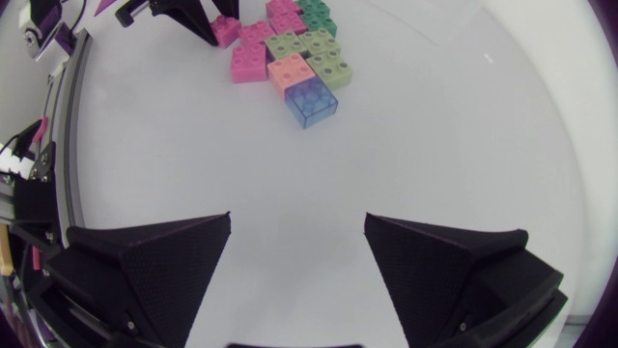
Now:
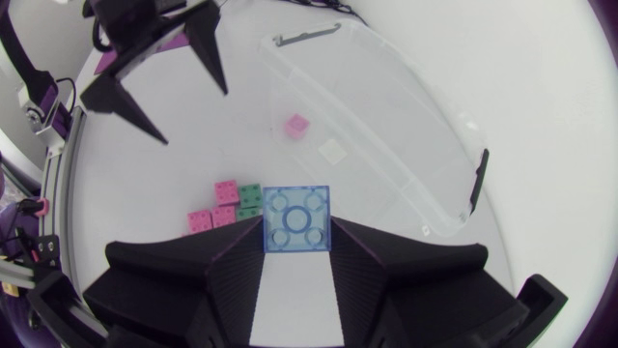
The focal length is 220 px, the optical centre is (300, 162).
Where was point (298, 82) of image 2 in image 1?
out of view
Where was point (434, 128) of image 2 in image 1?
out of view
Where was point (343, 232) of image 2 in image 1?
on the gripper
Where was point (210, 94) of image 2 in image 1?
out of view
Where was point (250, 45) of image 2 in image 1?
out of view
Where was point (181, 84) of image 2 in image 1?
out of view
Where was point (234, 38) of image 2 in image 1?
out of view
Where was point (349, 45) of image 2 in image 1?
out of view
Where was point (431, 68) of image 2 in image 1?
out of view
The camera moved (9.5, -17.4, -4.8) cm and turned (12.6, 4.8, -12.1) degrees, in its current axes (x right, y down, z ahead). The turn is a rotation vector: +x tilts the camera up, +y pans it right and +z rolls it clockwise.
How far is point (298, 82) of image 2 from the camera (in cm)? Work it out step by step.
Match in image 1: out of view, so can't triangulate
Depth ≈ 19.4 cm
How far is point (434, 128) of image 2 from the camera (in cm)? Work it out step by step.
Match in image 1: out of view, so can't triangulate
Depth ≈ 27.9 cm
